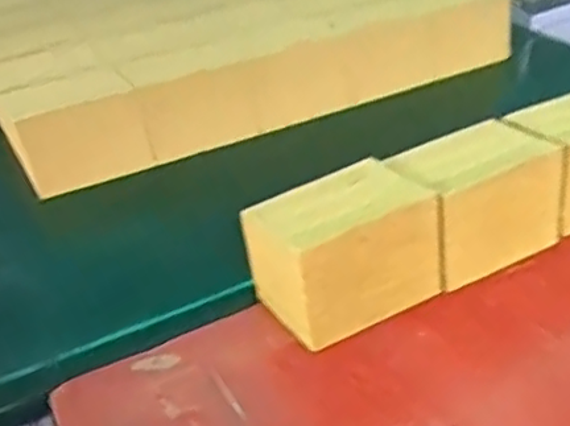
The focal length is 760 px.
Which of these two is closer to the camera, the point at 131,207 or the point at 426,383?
the point at 426,383

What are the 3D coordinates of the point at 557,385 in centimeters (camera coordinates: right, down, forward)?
(23.9, 15.1, 64.0)

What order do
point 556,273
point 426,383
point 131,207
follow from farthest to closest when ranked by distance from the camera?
1. point 131,207
2. point 556,273
3. point 426,383

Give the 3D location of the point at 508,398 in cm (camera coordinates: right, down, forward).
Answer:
(19.4, 16.2, 63.8)

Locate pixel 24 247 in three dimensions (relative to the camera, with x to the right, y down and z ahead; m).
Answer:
(-0.322, 0.043, 0.964)

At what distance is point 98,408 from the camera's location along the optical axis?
2.382ft

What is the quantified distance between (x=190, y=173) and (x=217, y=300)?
0.258 metres

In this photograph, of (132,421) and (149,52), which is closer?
(132,421)

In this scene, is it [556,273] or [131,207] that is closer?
[556,273]

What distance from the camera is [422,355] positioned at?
0.707m

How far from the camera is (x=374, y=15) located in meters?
1.210

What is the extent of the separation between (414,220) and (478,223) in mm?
91

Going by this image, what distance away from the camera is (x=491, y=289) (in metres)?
0.768

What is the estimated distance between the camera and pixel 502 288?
2.516 feet

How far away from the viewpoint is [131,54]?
1.200 m

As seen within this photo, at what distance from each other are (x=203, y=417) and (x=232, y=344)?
103mm

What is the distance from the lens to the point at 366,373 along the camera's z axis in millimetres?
707

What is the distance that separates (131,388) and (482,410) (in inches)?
12.96

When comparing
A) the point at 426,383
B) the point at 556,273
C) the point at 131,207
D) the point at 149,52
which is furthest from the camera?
the point at 149,52

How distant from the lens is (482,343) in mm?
699

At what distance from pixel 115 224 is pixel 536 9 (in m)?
1.482

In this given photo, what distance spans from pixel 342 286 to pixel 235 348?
0.466 feet

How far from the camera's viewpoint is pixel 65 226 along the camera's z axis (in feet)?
3.283
